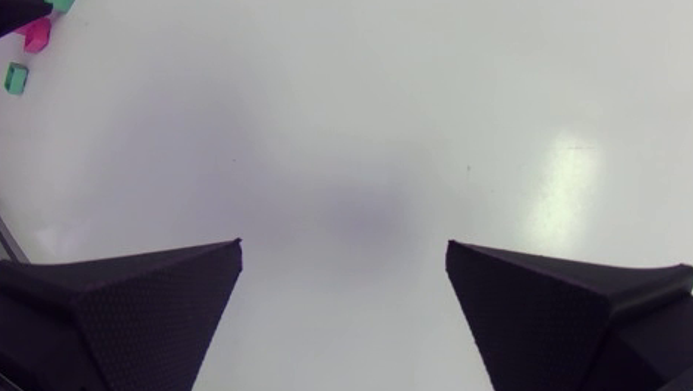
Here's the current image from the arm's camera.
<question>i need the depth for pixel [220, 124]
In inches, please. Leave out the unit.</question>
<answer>7.4</answer>
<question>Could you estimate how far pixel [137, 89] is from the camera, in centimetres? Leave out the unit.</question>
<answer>19.9</answer>
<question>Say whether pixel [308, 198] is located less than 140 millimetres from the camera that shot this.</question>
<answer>No</answer>
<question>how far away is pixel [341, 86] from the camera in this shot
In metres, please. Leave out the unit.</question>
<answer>0.171</answer>
